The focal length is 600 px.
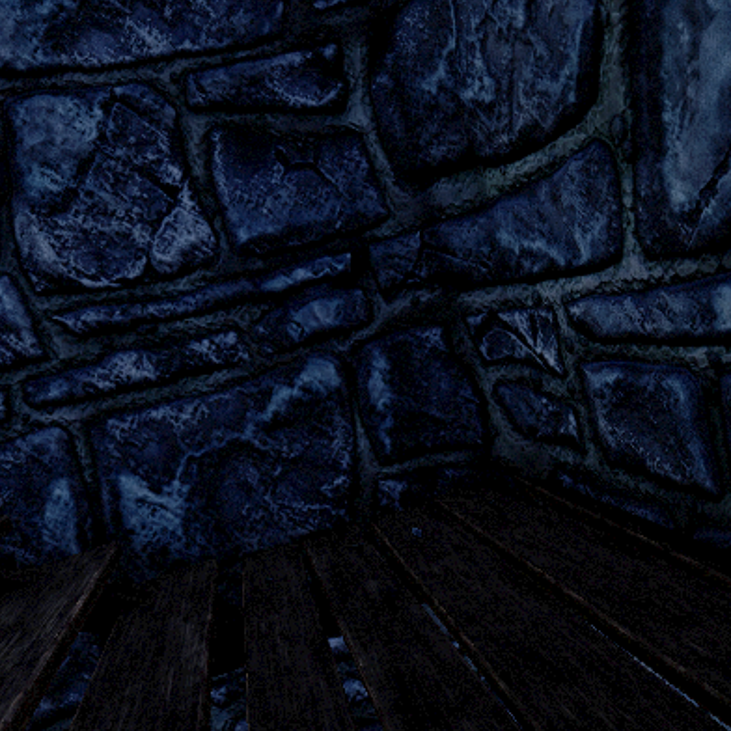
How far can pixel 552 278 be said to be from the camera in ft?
6.69

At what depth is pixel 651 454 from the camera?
176 cm

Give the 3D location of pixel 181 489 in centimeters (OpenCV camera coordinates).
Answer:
(-80, 54, 254)

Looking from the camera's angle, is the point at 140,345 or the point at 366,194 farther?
the point at 366,194

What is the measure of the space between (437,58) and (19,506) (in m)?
2.46

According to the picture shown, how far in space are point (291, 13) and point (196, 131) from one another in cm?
65

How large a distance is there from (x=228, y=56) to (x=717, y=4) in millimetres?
1931

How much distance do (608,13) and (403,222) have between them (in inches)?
49.2

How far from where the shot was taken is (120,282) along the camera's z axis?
2479 millimetres

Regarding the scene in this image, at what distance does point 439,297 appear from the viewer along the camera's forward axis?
8.77 feet

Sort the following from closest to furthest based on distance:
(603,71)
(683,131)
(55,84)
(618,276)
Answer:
(683,131)
(603,71)
(618,276)
(55,84)

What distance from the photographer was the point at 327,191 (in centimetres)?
266

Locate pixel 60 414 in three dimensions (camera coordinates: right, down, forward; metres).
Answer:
(-1.26, 0.21, 2.44)

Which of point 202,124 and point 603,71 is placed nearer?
point 603,71

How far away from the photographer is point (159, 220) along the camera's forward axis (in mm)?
2510

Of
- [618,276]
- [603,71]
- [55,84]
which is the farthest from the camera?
[55,84]

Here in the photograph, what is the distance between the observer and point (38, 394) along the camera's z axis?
2416 mm

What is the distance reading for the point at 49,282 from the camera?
242 cm

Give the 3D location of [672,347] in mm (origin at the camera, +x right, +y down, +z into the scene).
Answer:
(795, -42, 1572)

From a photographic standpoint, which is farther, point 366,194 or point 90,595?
point 366,194

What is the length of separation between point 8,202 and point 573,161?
6.94ft

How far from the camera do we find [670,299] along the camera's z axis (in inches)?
60.5

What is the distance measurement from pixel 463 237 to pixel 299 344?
2.73 feet
